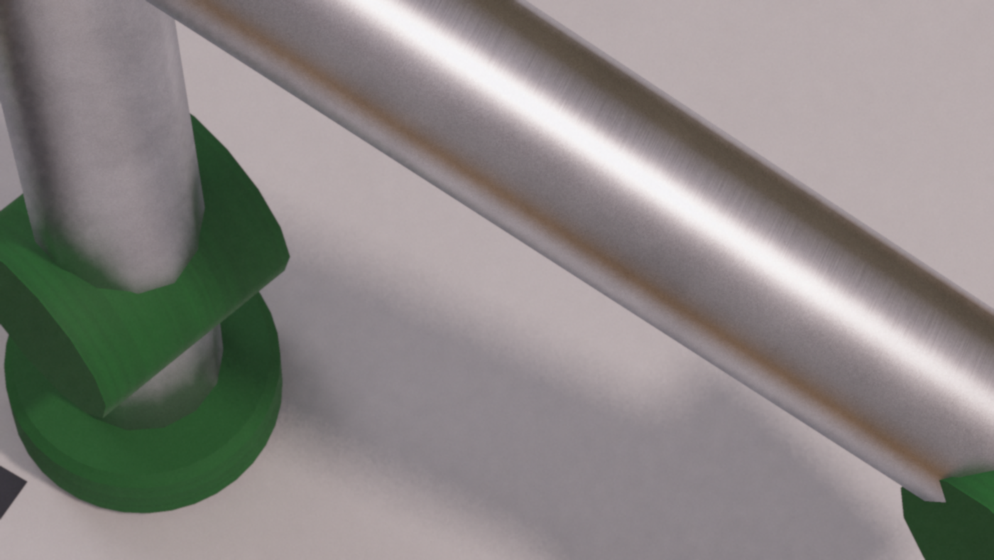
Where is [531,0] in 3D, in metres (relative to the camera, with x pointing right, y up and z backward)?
(0.015, 0.121, -1.655)

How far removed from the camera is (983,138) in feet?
5.347

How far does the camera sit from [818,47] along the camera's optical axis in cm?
164.7

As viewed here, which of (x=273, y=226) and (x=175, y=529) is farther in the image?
(x=175, y=529)

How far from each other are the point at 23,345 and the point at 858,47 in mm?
402

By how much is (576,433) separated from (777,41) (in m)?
0.205

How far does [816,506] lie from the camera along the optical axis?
1.556 m

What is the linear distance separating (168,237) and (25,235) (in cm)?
6.0

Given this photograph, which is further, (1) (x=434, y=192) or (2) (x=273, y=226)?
(1) (x=434, y=192)

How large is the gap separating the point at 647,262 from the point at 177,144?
0.712ft

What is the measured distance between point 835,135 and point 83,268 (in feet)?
1.246

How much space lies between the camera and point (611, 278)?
121.9cm

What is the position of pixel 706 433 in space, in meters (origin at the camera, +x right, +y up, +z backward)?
(0.086, -0.063, -1.569)

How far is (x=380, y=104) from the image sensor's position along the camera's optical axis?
1.189 m

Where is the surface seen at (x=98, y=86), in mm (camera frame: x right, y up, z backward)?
(-134, 65, -1278)

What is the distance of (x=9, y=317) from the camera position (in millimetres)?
1460

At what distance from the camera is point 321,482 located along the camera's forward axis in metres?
1.556

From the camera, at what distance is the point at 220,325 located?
1.547 metres

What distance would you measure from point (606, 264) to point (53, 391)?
38.7cm

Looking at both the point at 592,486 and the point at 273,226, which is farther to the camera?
the point at 592,486

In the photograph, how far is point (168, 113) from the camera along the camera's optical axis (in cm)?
132.7
